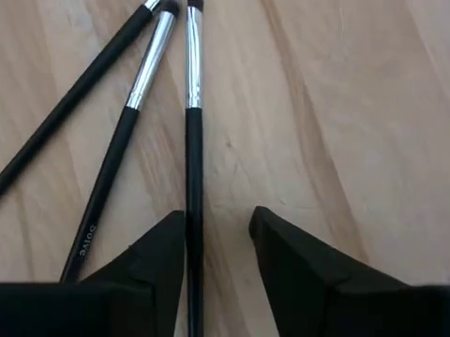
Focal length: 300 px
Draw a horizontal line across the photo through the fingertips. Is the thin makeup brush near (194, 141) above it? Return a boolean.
True
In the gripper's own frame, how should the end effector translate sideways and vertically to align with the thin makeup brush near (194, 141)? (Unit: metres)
0.008 m to the left, 0.026 m up
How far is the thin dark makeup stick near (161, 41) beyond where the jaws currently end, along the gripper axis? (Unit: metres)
0.032 m
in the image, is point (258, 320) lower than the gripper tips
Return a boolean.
True
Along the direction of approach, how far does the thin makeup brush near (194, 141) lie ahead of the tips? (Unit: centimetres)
1.5 cm
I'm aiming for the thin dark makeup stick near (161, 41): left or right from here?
Left
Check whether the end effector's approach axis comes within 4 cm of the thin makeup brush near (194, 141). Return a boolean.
True
